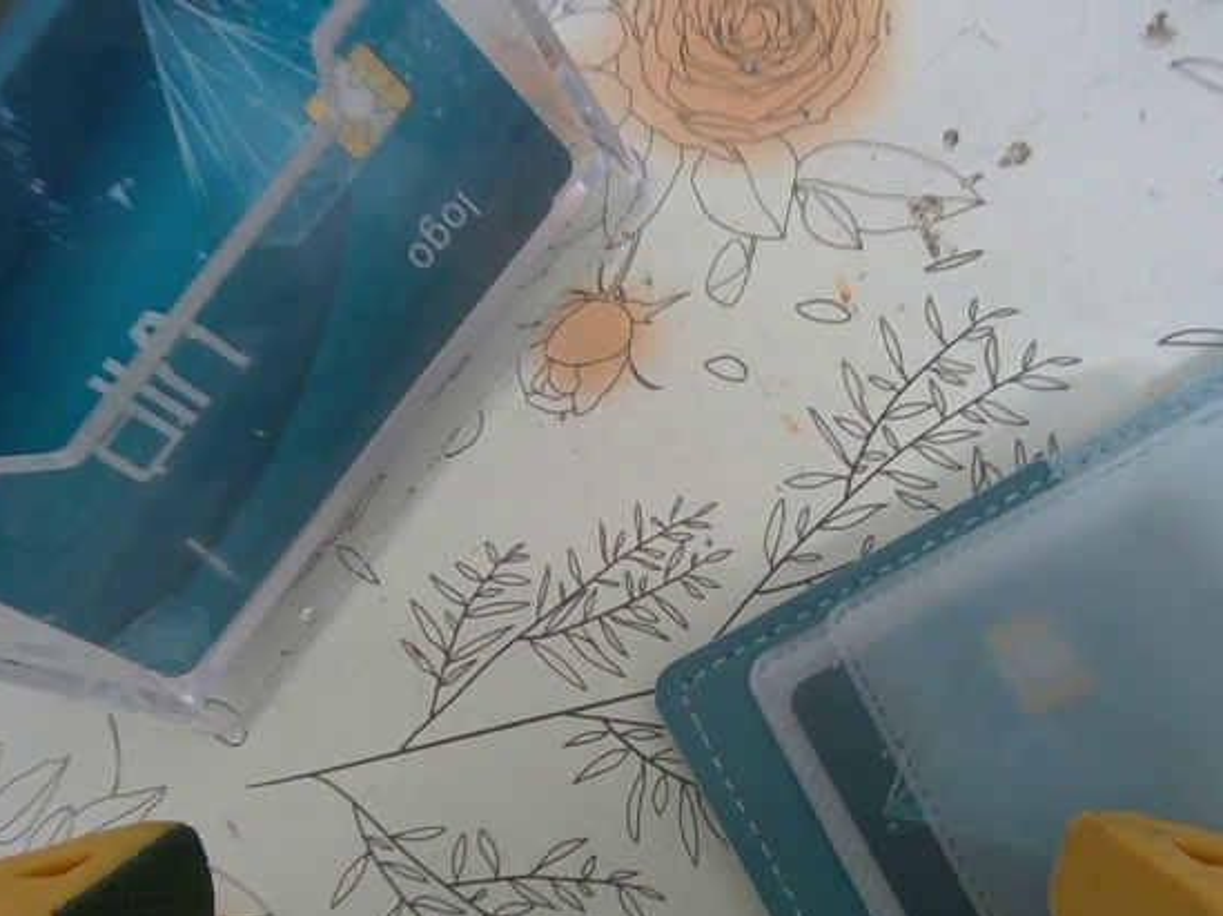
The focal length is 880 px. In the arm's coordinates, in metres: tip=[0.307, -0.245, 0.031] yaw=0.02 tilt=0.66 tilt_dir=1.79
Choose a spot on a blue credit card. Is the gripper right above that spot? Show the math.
Blue credit card: at (96, 177)
Spot straight below the gripper: (655, 833)
Offset right in the picture ≈ -0.055 m
Offset up in the picture ≈ 0.074 m
Picture right, in the arm's axes = (cos(yaw), sin(yaw)) = (cos(0.02), sin(0.02)) = (1.000, 0.020)
Picture up, in the arm's axes = (-sin(yaw), cos(yaw)) = (-0.020, 1.000)
Move = offset right × picture right + offset up × picture up = -0.055 × (1.000, 0.020) + 0.074 × (-0.020, 1.000) = (-0.056, 0.073) m
New position = tip + move = (0.307, -0.245) + (-0.056, 0.073) = (0.251, -0.172) m
Distance to move = √((-0.056)² + 0.073²) = 0.092 m
Lined up (within 0.02 m)? 0.092 ≥ 0.02, so no
